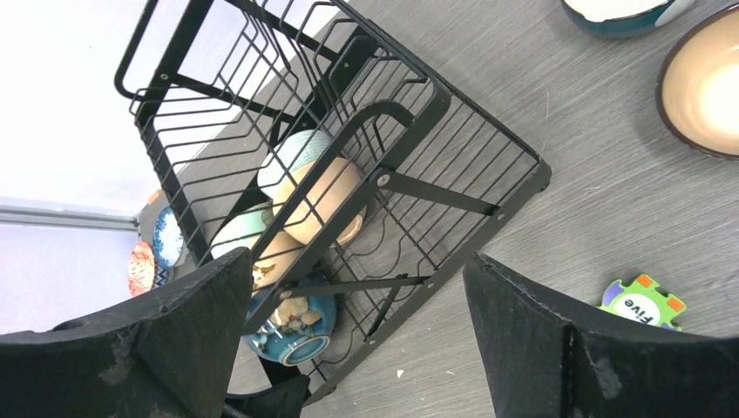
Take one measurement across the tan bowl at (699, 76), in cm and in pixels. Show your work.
Physical size ≈ 8.8 cm
Edge pixels: (698, 25), (698, 148)
Size in pixels = 148 − 25 = 123 px
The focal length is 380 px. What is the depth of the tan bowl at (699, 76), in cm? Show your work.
Distance from the camera = focal length × physical size ÷ size in pixels = 380 × 8.8 ÷ 123 = 27.2 cm
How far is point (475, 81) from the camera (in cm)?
42.4
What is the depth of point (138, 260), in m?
0.764
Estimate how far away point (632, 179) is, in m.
0.327
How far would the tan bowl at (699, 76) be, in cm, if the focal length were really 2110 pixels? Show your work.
Distance from the camera = focal length × physical size ÷ size in pixels = 2110 × 8.8 ÷ 123 = 151.0 cm
